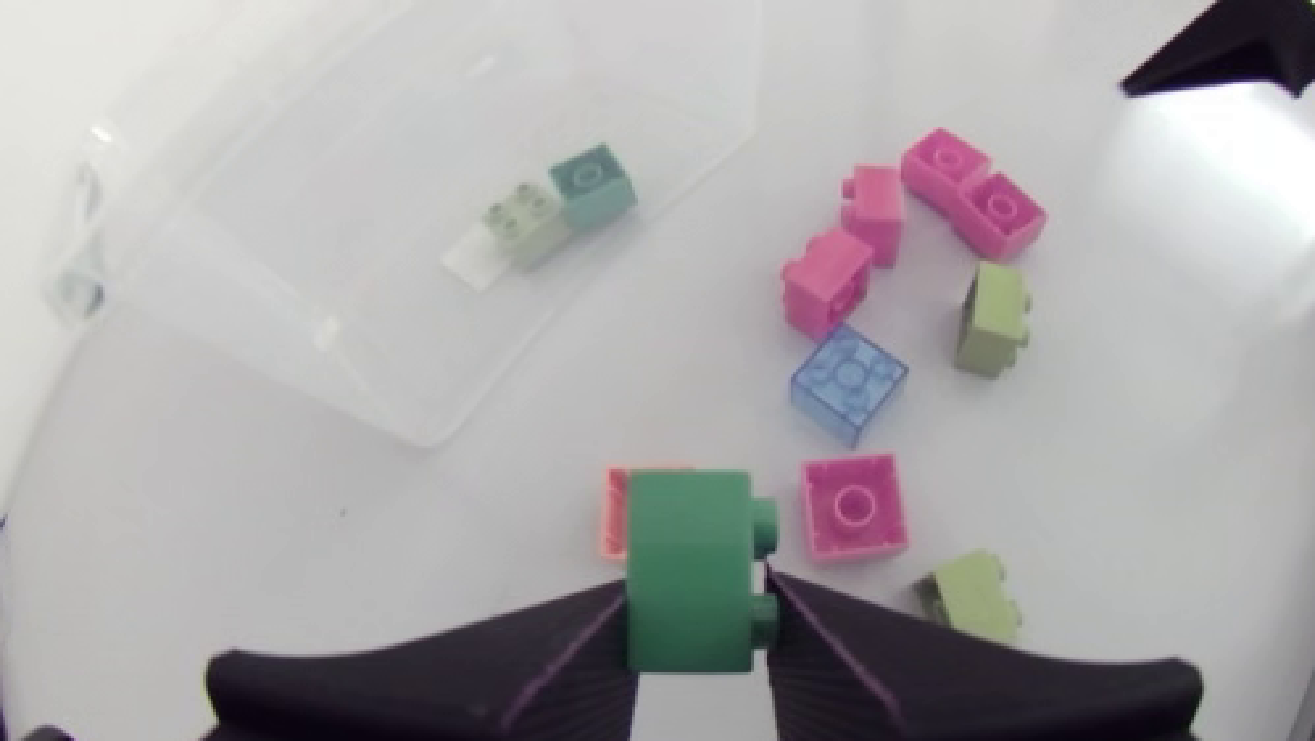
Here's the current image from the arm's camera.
From this vantage point, how far off is the studded green brick? Answer: 9.6 centimetres
What's the actual width across the studded green brick? Answer: 2.1 centimetres
Longest visible extent of the studded green brick? Answer: 3.4 centimetres
